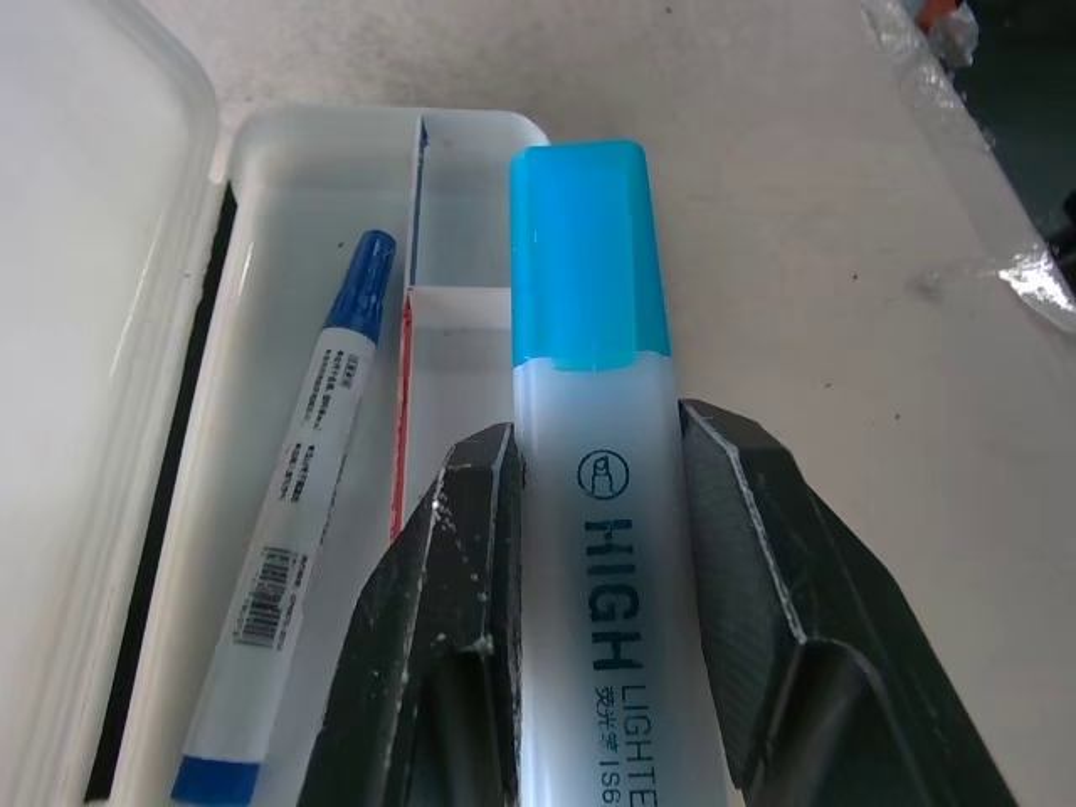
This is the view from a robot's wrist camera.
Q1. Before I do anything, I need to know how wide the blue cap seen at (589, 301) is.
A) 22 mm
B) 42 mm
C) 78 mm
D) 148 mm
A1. A)

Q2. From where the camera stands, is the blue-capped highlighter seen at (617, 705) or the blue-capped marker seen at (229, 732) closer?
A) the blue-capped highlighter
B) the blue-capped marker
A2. A)

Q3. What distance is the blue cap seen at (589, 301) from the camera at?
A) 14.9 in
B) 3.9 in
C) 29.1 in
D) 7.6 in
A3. B)

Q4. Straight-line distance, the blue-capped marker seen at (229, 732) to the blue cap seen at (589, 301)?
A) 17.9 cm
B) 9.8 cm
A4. B)

